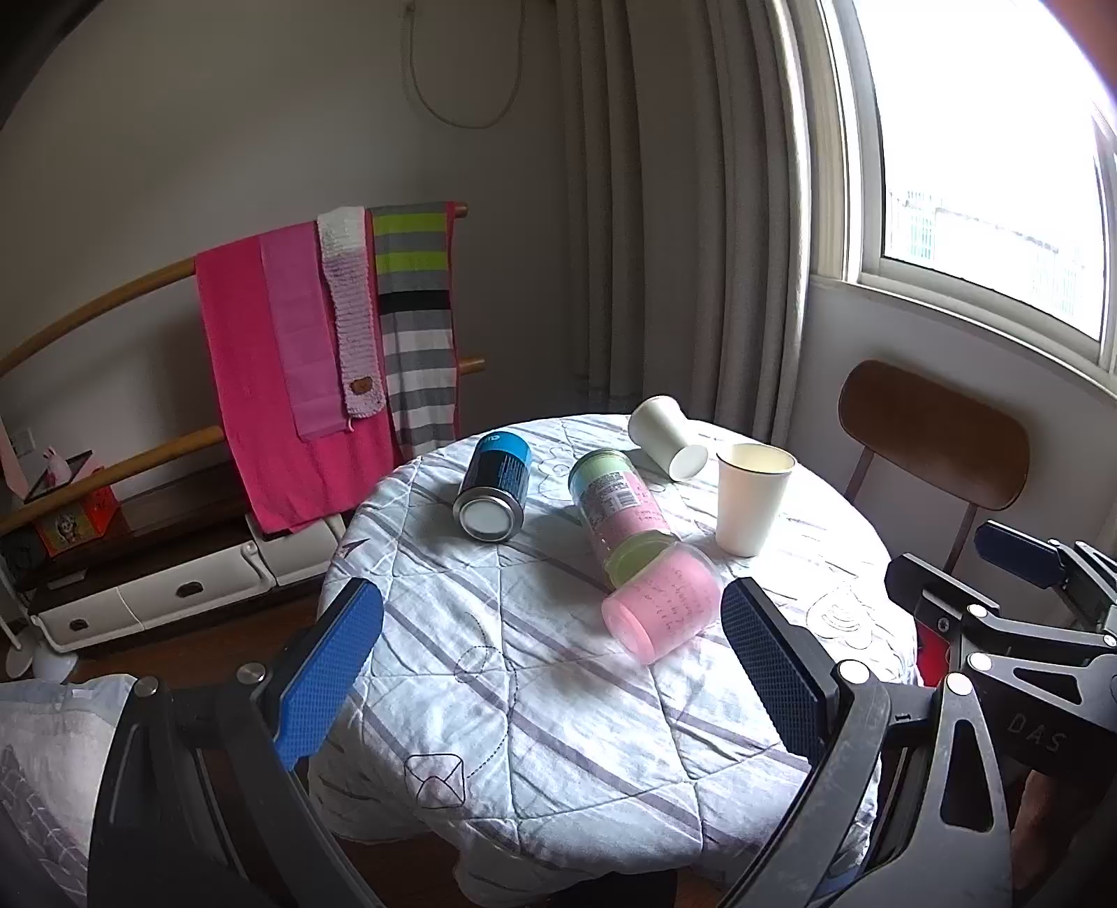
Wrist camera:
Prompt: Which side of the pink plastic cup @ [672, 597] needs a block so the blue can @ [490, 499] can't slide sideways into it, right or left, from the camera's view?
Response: Left.

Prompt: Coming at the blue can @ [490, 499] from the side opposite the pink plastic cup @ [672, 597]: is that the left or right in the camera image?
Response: Left.

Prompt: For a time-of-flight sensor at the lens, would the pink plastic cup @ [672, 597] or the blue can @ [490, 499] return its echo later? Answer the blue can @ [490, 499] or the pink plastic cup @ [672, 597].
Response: The blue can.

